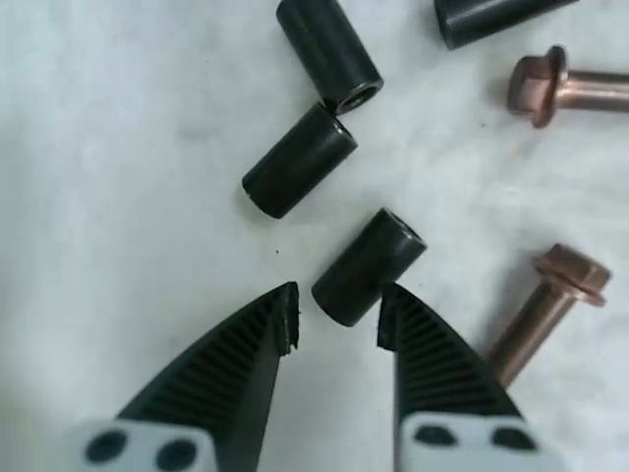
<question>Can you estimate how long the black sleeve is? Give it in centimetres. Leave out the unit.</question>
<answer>3.5</answer>
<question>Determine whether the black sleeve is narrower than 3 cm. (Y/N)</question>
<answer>Y</answer>
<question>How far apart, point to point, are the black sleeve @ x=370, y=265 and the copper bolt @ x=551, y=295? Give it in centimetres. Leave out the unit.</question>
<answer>4.8</answer>
